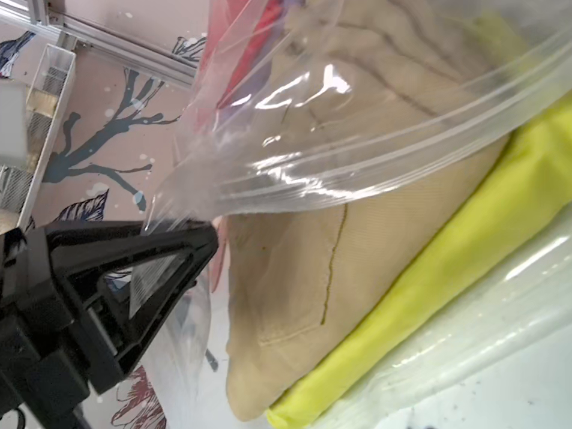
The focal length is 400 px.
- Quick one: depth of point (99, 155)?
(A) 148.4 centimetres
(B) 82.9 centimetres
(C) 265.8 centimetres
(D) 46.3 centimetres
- B
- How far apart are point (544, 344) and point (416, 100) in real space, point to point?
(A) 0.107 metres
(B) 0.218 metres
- A
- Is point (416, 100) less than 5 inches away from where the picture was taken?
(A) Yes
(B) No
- B
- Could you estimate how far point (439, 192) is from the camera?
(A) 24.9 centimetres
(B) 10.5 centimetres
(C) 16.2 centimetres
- C
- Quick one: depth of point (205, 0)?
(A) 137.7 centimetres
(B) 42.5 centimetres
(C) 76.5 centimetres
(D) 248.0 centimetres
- C
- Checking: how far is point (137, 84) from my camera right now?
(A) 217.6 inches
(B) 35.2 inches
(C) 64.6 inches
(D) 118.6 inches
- B
